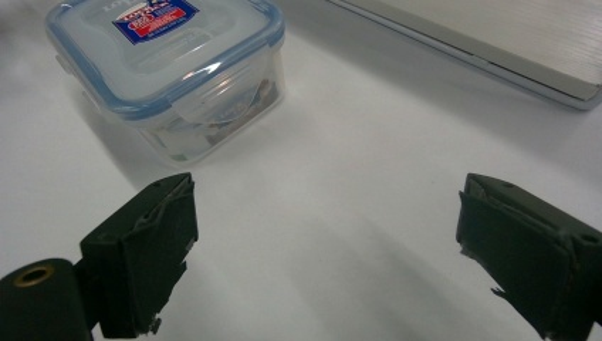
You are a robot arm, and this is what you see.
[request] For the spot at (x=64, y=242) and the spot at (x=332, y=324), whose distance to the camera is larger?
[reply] spot at (x=64, y=242)
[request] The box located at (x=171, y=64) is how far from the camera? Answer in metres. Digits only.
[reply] 0.139
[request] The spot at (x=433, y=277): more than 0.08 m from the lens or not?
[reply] Yes.
